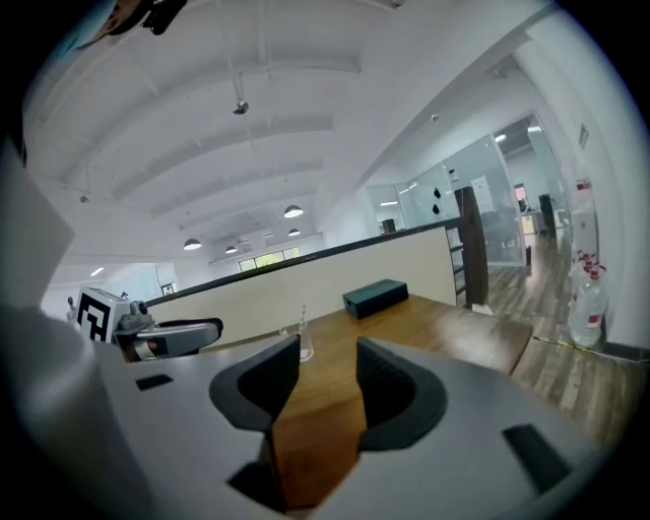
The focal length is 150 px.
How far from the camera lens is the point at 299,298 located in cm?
65.6

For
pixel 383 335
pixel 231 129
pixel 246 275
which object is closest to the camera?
pixel 383 335

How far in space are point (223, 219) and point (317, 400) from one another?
5280 mm

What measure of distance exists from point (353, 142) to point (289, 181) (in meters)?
2.31

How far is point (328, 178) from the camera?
3936mm

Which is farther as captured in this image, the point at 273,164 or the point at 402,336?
the point at 273,164

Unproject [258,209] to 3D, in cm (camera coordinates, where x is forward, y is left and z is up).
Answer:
(441.3, 213.1, 158.1)

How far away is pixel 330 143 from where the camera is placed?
315.8cm

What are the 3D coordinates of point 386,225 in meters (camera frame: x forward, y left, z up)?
(2.368, -0.969, 0.561)

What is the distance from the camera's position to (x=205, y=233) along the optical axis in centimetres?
443.8

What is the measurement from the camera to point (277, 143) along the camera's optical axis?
2668 millimetres

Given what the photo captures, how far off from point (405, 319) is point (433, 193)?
395.7 cm

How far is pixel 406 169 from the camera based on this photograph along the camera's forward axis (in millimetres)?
3497

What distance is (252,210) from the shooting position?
4349mm

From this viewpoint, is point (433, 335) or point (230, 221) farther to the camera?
point (230, 221)

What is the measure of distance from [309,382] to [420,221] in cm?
448.7

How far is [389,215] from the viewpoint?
12.155 ft
